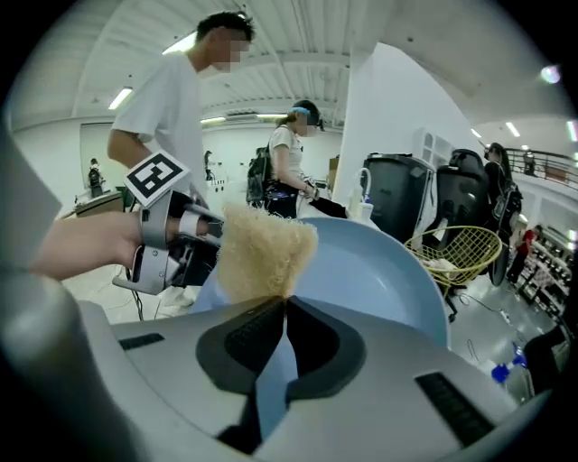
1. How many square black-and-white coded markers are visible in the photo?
There is one square black-and-white coded marker visible.
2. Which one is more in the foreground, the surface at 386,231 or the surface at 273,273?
the surface at 273,273
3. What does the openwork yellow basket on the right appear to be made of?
The yellow basket appears to be made of plastic.
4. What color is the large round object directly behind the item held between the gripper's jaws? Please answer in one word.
Blue
